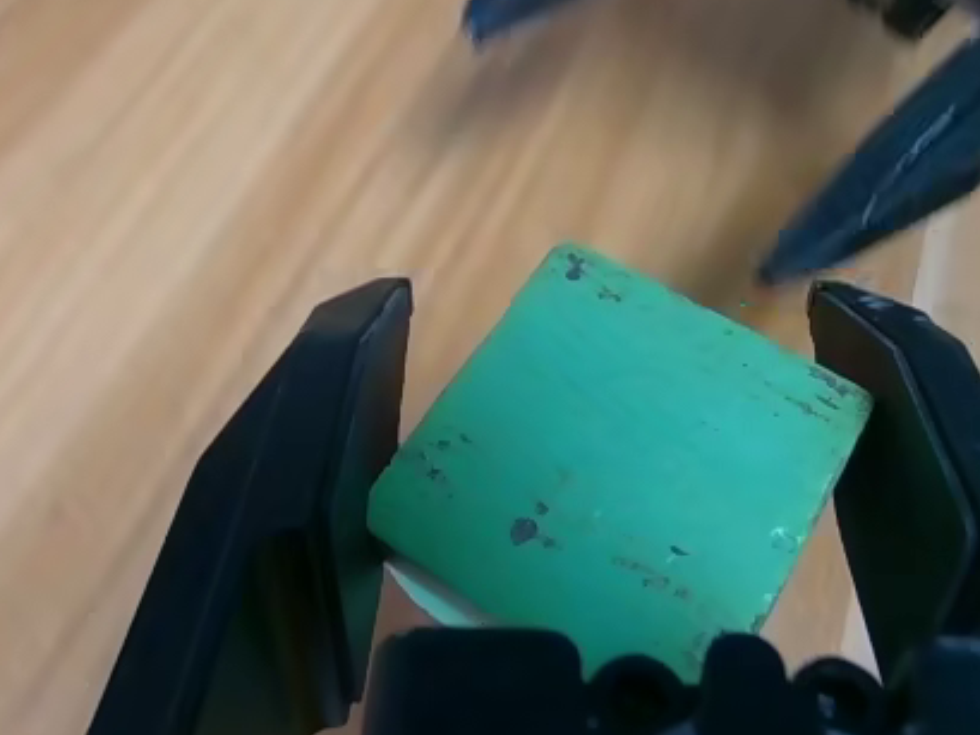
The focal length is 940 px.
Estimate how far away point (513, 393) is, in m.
0.096
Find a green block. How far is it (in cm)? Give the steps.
Location: (621, 472)
Endpoints: (454, 379), (790, 568)
Size in pixels = √((790 - 454)² + (568 - 379)²) = 386 px
True size ≈ 3.7 cm
Distance from the camera = focal length · true size / size in pixels = 940 · 3.7 / 386 = 9.0 cm
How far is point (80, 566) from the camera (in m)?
0.181
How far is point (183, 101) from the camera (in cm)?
24.4
